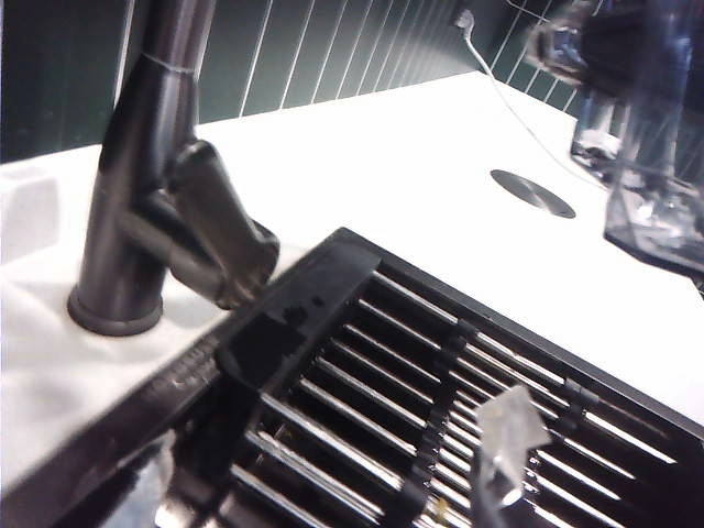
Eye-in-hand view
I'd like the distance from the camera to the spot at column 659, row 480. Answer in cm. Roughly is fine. Roughly 42 centimetres.
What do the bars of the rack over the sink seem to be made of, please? Shiny metal, perhaps steel.
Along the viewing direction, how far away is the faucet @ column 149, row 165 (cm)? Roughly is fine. Roughly 22 centimetres.
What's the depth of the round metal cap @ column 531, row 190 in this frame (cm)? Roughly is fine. Roughly 93 centimetres.
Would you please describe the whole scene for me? The photo shows a kitchen sink area, with a dark faucet on the left and a rack of metal bars over a black sink. A white countertop stretches behind it towards a dark green wall with pale vertical lines. Part of a clear, see-through object is visible at the upper right, and a thin pale cable runs across the counter.
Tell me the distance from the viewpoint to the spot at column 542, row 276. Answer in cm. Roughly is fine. Roughly 60 centimetres.
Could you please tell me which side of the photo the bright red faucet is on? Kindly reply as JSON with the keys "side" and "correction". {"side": "left", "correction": "The faucet is dark, close to black, rather than bright red."}
